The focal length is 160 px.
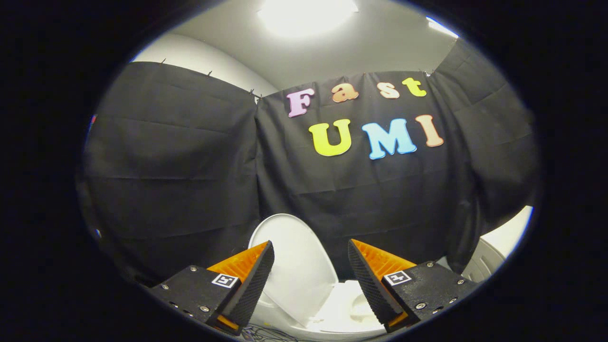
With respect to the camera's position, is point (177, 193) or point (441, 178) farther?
point (441, 178)

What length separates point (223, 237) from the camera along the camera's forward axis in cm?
79.6

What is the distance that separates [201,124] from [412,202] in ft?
4.989

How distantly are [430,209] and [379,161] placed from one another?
0.562m

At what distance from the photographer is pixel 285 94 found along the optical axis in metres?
1.197

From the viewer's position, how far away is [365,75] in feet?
3.388

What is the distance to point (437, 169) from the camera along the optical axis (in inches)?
33.48

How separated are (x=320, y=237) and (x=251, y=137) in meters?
1.026

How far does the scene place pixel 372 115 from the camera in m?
1.007

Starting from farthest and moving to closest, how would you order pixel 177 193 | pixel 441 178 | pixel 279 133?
pixel 279 133 → pixel 441 178 → pixel 177 193

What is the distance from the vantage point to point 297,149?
1117 millimetres

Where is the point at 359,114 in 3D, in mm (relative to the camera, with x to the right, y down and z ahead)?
(360, -537, 1035)

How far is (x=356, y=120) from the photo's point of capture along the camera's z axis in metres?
1.034

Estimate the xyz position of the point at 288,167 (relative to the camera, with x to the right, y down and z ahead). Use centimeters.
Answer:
(-16.7, -8.1, 112.2)

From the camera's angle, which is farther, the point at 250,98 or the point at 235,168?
the point at 250,98

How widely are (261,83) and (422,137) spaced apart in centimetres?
194.8

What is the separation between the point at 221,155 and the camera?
35.53 inches

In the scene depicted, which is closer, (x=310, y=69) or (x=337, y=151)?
(x=337, y=151)

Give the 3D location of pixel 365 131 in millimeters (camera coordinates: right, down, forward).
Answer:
(381, -367, 1011)

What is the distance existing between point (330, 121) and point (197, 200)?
107.2cm

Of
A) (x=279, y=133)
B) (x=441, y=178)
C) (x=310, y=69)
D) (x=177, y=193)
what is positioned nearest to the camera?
(x=177, y=193)

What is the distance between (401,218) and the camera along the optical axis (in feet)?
2.971

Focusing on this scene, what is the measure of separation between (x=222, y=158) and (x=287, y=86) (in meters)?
1.750
